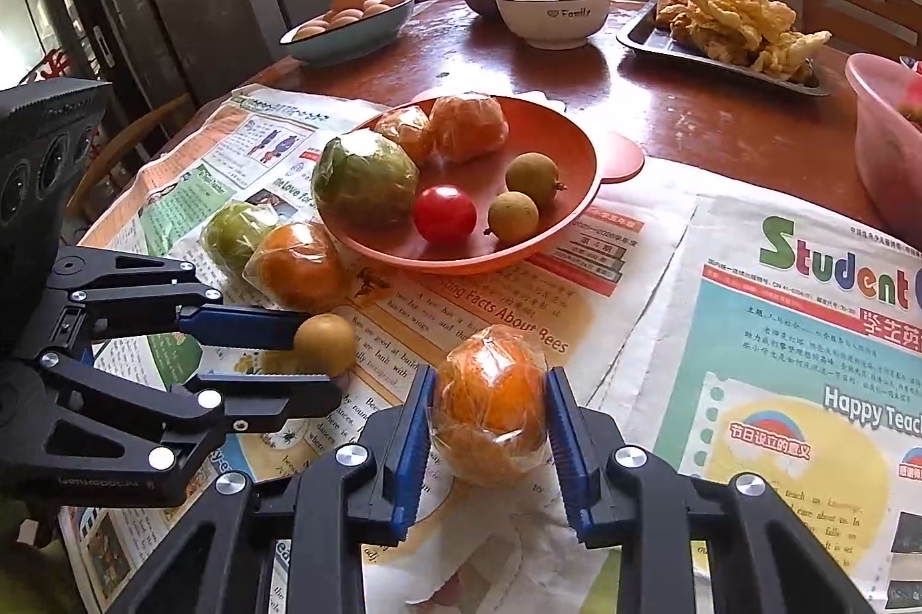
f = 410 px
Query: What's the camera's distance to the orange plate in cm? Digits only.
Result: 18.4
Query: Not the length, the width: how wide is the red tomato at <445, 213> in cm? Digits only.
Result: 2.8
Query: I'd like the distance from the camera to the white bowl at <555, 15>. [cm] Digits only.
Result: 29.8
